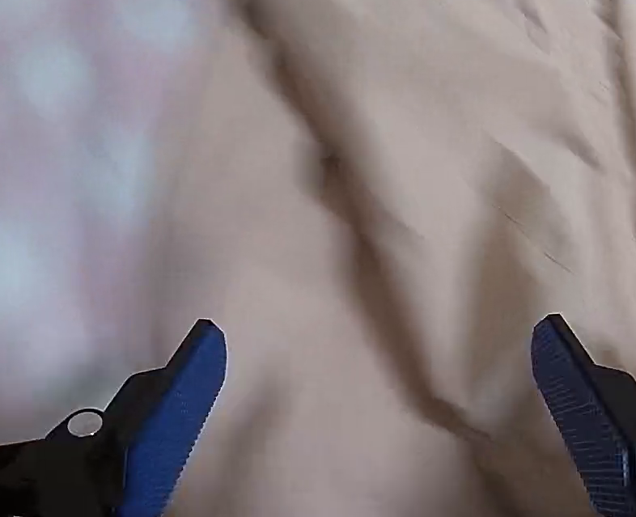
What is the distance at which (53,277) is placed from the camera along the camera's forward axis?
0.175 metres

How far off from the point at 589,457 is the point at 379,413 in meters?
0.122

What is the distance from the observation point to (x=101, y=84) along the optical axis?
0.212 meters

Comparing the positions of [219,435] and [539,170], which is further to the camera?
[539,170]

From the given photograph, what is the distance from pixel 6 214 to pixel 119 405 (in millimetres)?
136

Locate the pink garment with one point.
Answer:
(451, 125)

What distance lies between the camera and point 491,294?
0.233 m

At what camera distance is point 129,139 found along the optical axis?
20.7cm

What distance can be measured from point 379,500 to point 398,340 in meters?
0.070

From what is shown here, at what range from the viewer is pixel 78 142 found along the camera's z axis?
7.80 inches

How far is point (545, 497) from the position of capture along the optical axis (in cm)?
20.5

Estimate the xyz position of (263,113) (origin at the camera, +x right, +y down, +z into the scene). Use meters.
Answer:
(-0.026, -0.066, 0.223)

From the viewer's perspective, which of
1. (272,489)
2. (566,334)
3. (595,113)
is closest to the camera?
(566,334)

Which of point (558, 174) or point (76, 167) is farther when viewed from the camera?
point (558, 174)

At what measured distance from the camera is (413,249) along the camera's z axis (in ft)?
0.742

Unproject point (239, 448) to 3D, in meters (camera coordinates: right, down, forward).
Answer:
(-0.030, 0.069, 0.171)

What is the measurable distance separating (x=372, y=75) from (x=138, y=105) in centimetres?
12.2

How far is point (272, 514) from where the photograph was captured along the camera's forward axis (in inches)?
6.55
